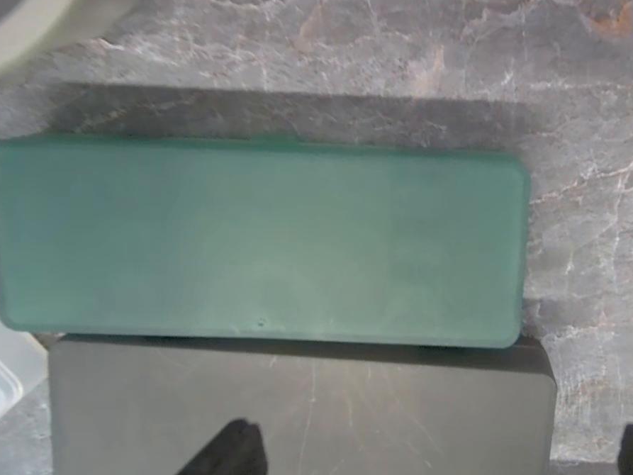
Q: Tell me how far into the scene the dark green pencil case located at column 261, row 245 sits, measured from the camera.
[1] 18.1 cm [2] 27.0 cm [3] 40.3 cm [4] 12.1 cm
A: [1]
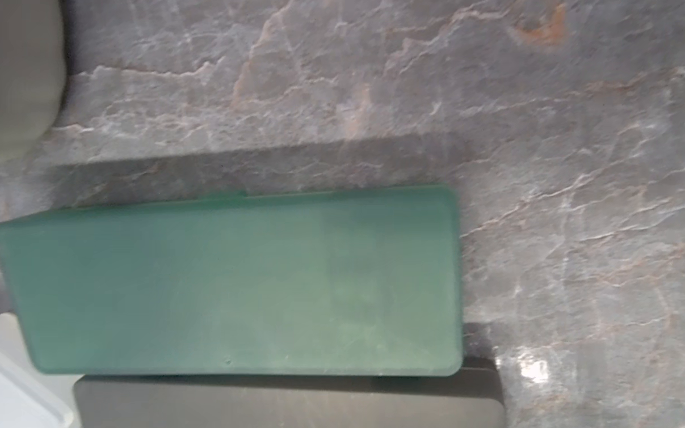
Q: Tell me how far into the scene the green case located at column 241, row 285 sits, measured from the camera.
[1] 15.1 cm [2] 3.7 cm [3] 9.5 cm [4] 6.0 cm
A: [1]
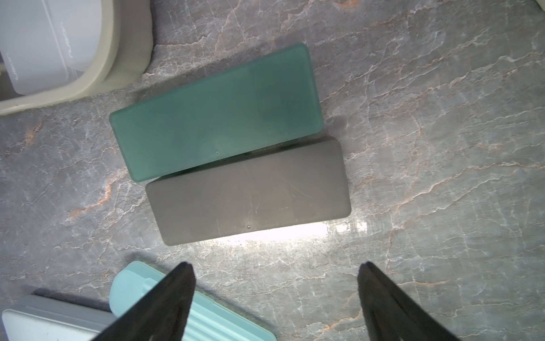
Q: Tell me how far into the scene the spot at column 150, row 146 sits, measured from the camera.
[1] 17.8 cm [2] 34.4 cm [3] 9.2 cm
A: [1]
